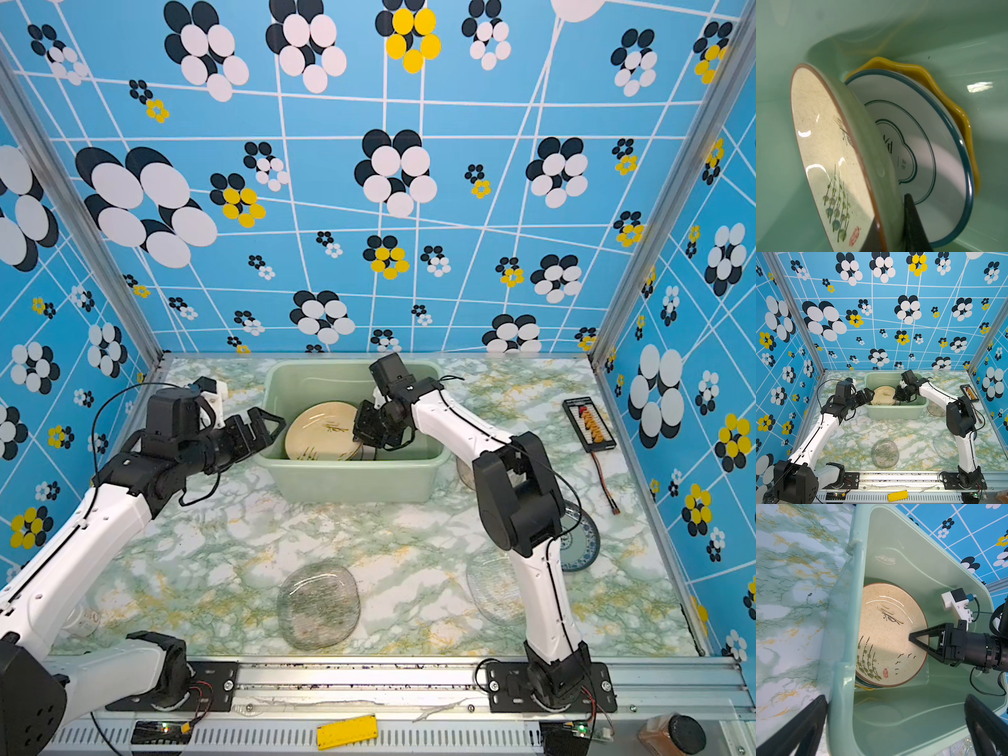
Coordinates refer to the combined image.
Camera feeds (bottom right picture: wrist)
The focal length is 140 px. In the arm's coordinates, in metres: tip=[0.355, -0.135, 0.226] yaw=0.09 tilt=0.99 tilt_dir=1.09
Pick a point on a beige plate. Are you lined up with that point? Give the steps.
Beige plate: pixel (888, 639)
Spot straight below the gripper: (817, 683)
Offset right in the image ≈ 0.100 m
Offset up in the image ≈ 0.073 m
Image right, in the arm's axes = (cos(yaw), sin(yaw)) = (cos(0.09), sin(0.09)) = (0.996, 0.090)
Image up, in the arm's axes = (-sin(yaw), cos(yaw)) = (-0.090, 0.996)
Move = offset right · image right + offset up · image up = 0.100 · (0.996, 0.090) + 0.073 · (-0.090, 0.996) = (0.093, 0.082) m
Goal = tip + move = (0.355, -0.135) + (0.093, 0.082) = (0.448, -0.053) m
Length of the move = √(0.093² + 0.082²) = 0.124 m
Lined up (within 0.02 m)? 0.124 ≥ 0.02, so no
